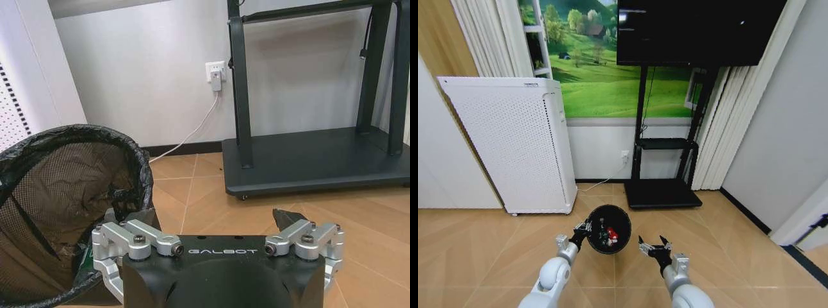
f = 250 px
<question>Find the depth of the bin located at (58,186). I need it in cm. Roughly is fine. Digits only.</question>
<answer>39</answer>
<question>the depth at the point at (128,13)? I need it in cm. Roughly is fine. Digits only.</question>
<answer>103</answer>
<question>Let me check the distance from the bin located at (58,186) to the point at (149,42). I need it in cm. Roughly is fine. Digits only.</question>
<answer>87</answer>
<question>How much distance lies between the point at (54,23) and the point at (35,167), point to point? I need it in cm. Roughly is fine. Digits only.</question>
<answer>72</answer>
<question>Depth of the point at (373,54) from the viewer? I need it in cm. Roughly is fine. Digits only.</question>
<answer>92</answer>
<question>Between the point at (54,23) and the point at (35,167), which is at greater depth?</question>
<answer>point at (54,23)</answer>
